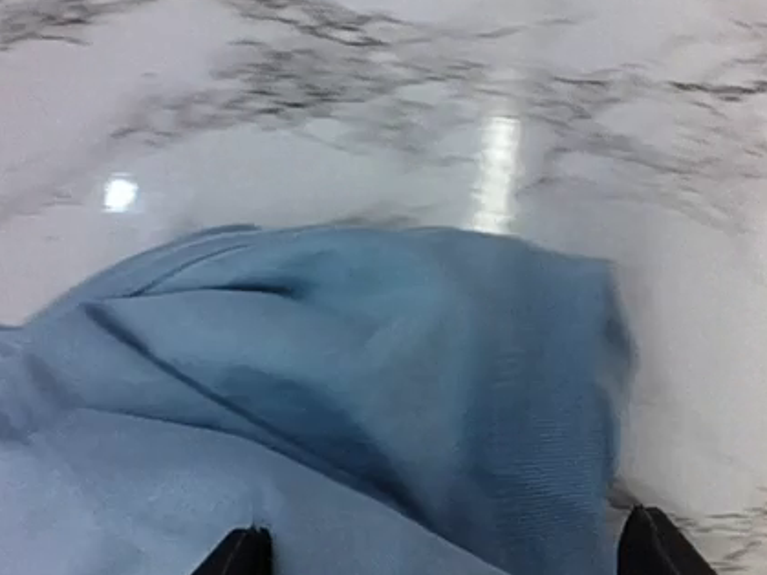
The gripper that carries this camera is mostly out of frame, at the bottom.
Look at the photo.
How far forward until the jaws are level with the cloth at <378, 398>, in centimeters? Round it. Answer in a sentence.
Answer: The forward distance from the fingertips along the gripper's pointing direction to the cloth at <378, 398> is 4 centimeters.
